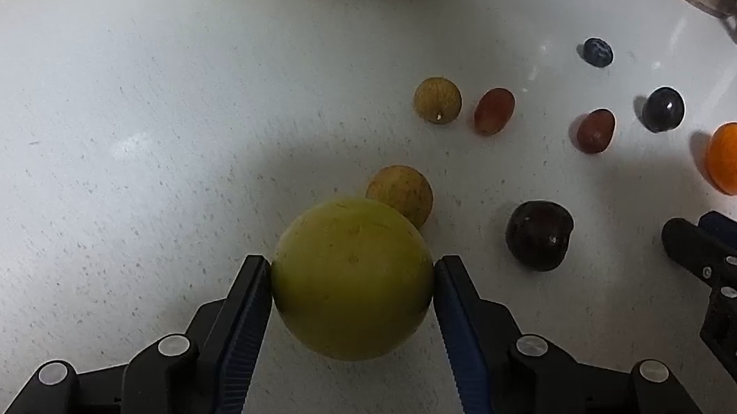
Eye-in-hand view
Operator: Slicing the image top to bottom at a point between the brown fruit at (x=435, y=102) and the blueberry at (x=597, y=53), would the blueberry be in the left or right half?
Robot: right
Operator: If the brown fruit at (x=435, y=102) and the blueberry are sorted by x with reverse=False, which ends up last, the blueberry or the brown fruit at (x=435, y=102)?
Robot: the blueberry
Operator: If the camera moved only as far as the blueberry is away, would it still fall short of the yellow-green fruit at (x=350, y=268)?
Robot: no
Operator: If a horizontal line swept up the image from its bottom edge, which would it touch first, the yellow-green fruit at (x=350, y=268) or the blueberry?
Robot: the yellow-green fruit
